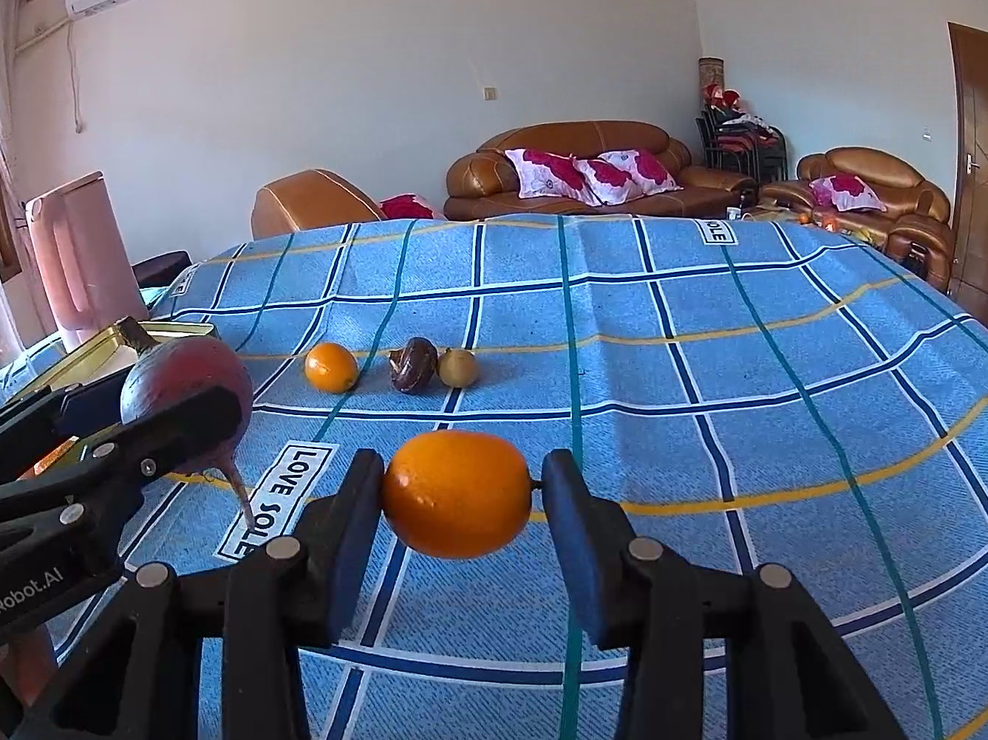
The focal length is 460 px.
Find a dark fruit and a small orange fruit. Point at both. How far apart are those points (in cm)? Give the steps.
Dark fruit: at (411, 363), depth ≈ 29.4 cm
Small orange fruit: at (329, 366), depth ≈ 30.8 cm
Gap across the image ≈ 6.0 cm
Depth gap = 30.8 - 29.4 = 1.4 cm
Straight-line distance = sqrt(gap across the image^2 + depth gap^2) = sqrt(6.0^2 + 1.4^2) = 6.2 cm
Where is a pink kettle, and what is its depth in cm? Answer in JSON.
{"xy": [86, 273], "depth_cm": 40.7}
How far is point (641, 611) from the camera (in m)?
0.062
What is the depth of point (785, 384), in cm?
24.2
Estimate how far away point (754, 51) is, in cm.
282.8
